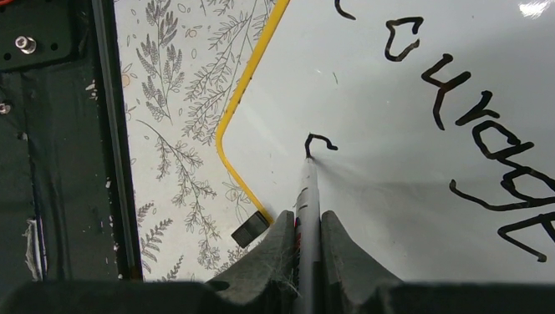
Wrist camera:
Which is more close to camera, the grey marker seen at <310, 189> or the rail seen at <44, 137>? the grey marker
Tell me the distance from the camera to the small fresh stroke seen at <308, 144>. 19.0 cm
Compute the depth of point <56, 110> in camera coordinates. 31.0 cm
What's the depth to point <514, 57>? 10.8 cm
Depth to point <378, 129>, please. 15.5 cm
